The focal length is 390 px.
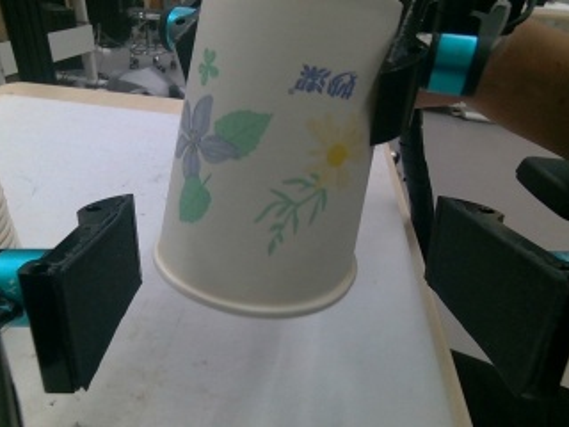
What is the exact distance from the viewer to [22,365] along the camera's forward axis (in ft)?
0.58

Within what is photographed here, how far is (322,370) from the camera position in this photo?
200 millimetres

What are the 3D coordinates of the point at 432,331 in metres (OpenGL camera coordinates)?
(0.086, -0.069, -0.233)

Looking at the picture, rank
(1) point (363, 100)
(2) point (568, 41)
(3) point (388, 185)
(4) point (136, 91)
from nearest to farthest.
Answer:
(1) point (363, 100), (2) point (568, 41), (3) point (388, 185), (4) point (136, 91)

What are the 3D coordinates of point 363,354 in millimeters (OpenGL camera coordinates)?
(42, -76, -212)

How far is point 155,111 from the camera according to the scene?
1.641ft

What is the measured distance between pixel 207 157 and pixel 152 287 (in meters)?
0.16

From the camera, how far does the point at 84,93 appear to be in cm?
52.7

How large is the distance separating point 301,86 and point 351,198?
1.35 inches

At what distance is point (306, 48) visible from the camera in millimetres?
87

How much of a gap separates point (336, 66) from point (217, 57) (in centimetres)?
2.9

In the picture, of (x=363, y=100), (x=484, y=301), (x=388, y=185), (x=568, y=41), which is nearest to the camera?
(x=484, y=301)

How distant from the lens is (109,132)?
0.42 metres

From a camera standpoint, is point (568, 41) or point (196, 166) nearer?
point (196, 166)

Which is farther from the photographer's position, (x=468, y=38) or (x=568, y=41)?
(x=568, y=41)

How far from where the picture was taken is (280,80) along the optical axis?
8.9cm

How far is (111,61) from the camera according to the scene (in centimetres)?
288.9

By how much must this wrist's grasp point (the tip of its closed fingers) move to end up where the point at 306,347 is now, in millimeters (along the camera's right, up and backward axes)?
(13, -65, -97)

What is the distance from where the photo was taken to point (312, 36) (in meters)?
0.09

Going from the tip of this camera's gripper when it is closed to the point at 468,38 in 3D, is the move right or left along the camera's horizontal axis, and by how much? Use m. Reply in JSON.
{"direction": "right", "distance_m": 0.048}

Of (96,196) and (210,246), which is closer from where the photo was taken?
(210,246)

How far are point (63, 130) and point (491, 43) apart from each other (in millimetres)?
433

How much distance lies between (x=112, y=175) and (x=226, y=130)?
286 mm

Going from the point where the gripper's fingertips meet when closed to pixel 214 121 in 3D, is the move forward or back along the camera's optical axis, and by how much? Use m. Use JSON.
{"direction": "back", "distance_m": 0.019}

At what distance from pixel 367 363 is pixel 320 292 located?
0.12m

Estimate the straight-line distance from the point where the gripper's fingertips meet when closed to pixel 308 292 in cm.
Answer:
1.7

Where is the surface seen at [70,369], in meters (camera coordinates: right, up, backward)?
(-0.035, -0.025, -0.060)
